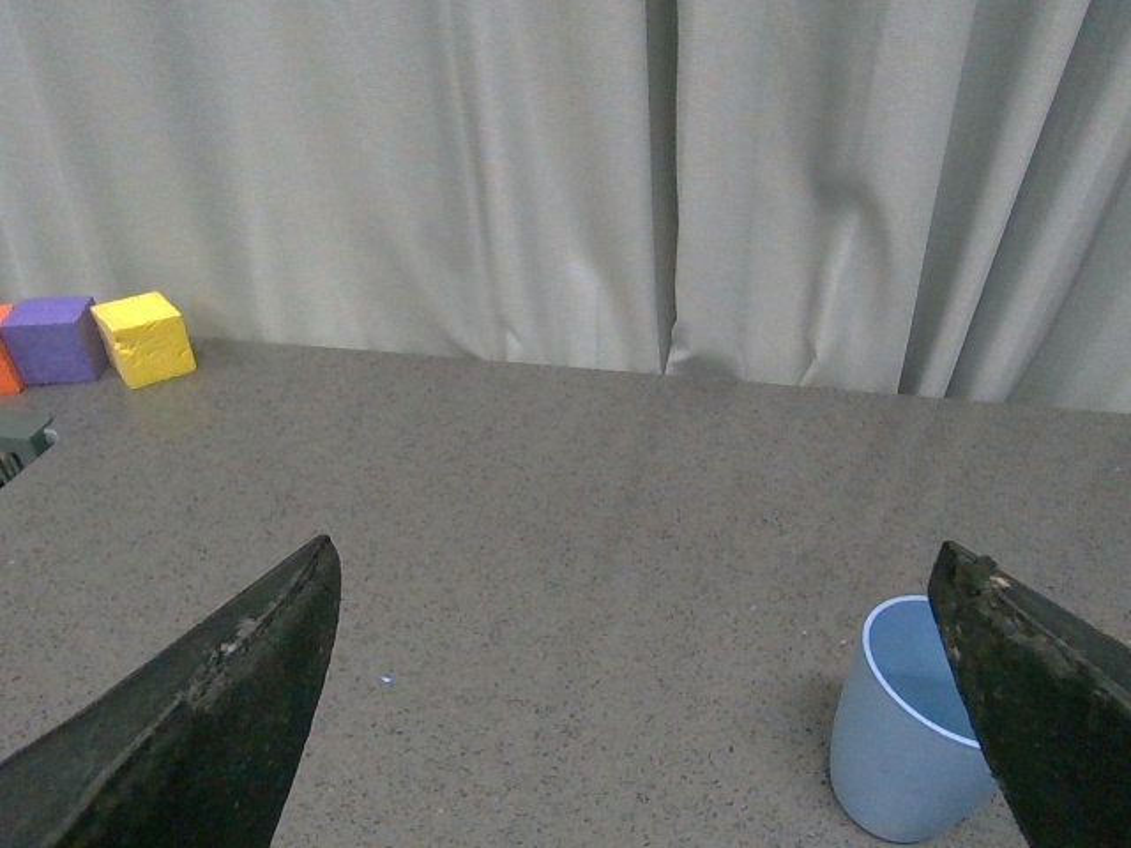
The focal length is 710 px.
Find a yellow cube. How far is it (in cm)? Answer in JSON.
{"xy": [144, 338], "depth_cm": 63.0}
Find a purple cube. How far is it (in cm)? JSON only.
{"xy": [53, 338], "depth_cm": 61.7}
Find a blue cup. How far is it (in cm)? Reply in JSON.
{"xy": [902, 744], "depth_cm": 28.8}
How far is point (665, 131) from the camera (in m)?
0.592
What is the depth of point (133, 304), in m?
0.651
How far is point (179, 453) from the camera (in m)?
0.562
